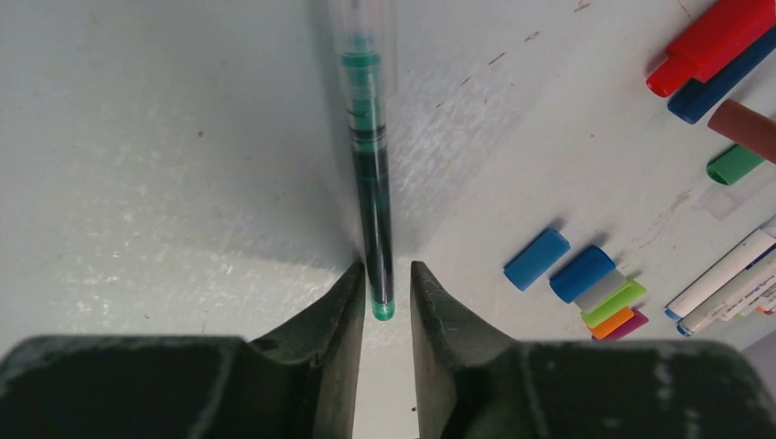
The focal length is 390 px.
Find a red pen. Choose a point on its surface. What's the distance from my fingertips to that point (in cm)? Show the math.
Where the fingertips would meet: pixel (384, 267), depth ≈ 14.9 cm
Red pen: pixel (734, 23), depth ≈ 11.6 cm
Forward = object depth − fingertip depth = 11.6 − 14.9 = -3.3 cm
Right of the fingertips ≈ 10.4 cm
Down from the fingertips ≈ -7.6 cm
Straight-line distance = √(forward² + right² + down²) = √((-3.3)² + 10.4² + (-7.6)²) = 13.3 cm
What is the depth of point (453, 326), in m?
0.08
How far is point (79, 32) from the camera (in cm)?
7.3
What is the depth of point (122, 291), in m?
0.12
